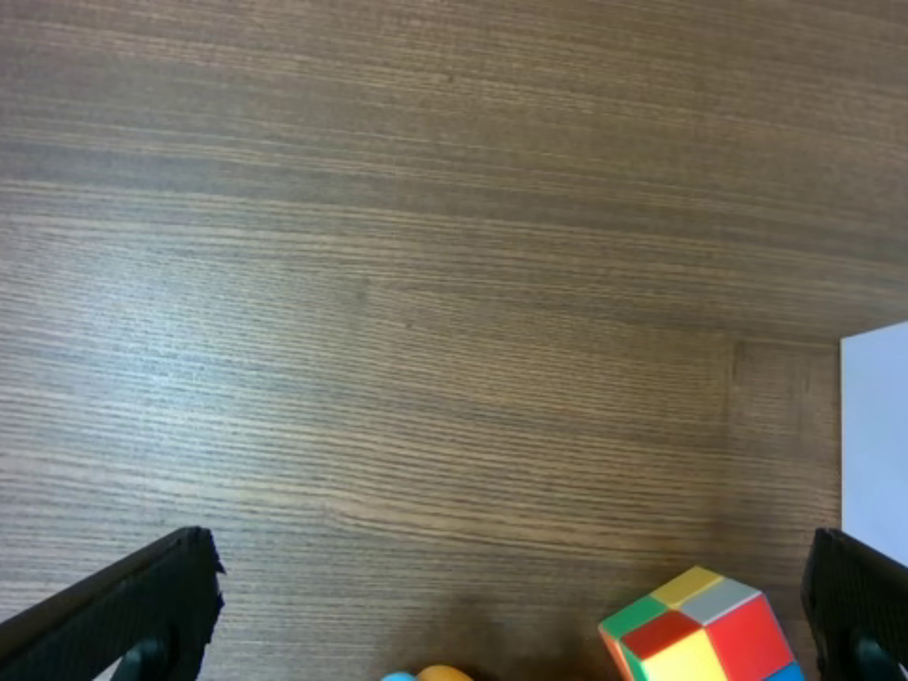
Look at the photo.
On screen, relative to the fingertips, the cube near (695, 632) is lower.
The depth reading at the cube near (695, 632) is 20 cm.
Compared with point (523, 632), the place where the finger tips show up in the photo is higher.
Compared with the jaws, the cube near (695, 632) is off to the right.
